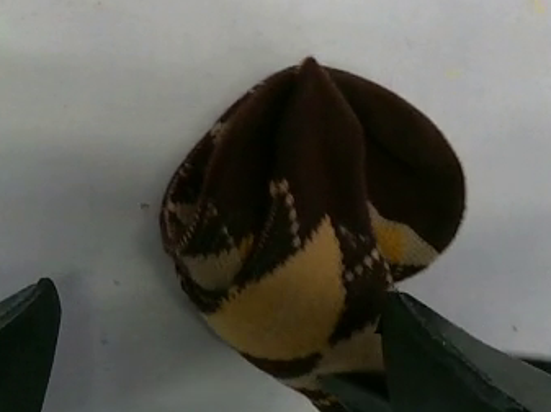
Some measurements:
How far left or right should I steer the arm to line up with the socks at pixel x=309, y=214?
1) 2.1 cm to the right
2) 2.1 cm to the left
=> 1) 2.1 cm to the right
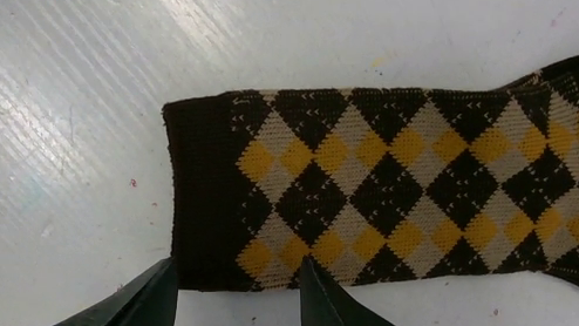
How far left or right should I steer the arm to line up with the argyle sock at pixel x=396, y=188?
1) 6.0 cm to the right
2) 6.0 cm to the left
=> 1) 6.0 cm to the right
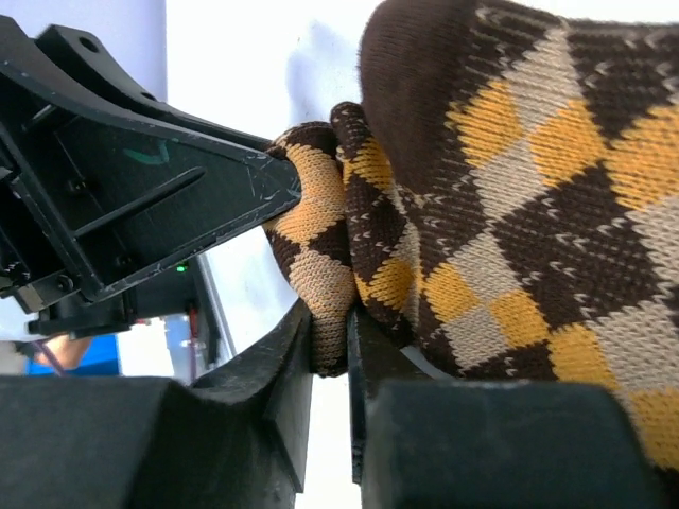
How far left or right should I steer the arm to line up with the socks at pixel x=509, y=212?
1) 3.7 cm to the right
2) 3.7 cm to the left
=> 1) 3.7 cm to the right
